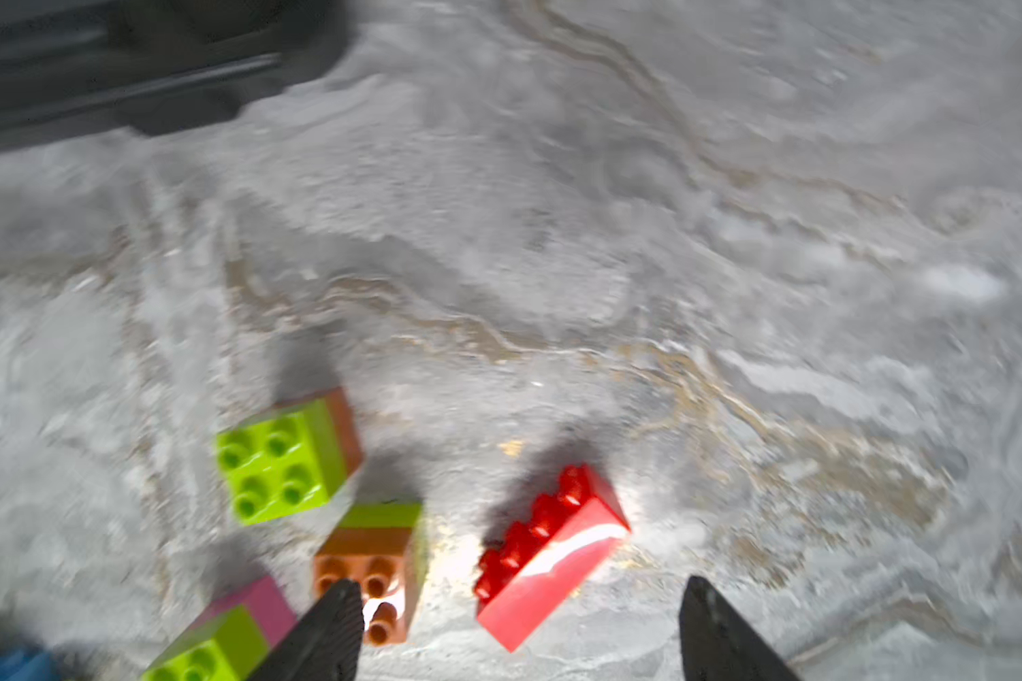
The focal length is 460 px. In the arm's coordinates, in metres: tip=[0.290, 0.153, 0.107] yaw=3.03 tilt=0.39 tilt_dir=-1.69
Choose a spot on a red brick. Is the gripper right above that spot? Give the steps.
Red brick: pixel (551, 554)
Where the gripper would land: (527, 456)
Offset right in the picture ≈ 0.009 m
Offset up in the picture ≈ -0.025 m
Picture right, in the arm's axes = (cos(yaw), sin(yaw)) = (cos(3.03), sin(3.03)) = (-0.994, 0.111)
Picture up, in the arm's axes = (-sin(yaw), cos(yaw)) = (-0.111, -0.994)
Move = offset right × picture right + offset up × picture up = 0.009 × (-0.994, 0.111) + (-0.025) × (-0.111, -0.994) = (-0.006, 0.026) m
New position = tip + move = (0.290, 0.153) + (-0.006, 0.026) = (0.284, 0.179) m
Length of the move = √((-0.006)² + 0.026²) = 0.027 m
Lined up (within 0.02 m)? 0.027 ≥ 0.02, so no
